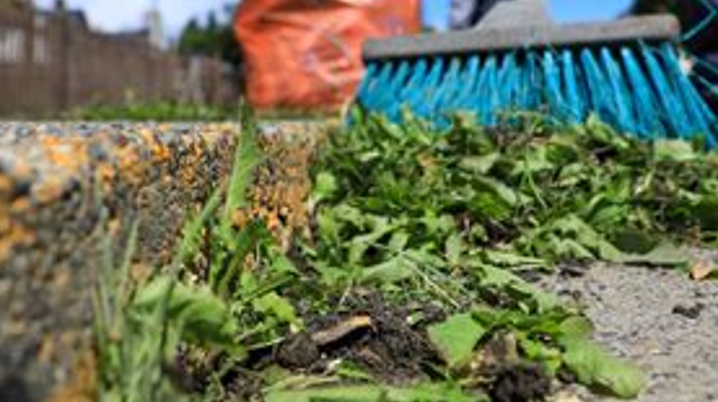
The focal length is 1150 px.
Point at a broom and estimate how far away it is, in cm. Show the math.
Location: (545, 55)
Edge pixels: (364, 53), (688, 60)
Span in the image = √((688 − 364)² + (60 − 53)²) = 324 px
Actual span ≈ 39.4 cm
Distance from the camera = focal length × actual span / span in the image = 1150 × 39.4 / 324 = 139.8 cm
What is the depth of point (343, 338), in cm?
99.0
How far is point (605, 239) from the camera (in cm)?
118.0
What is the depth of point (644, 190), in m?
1.229
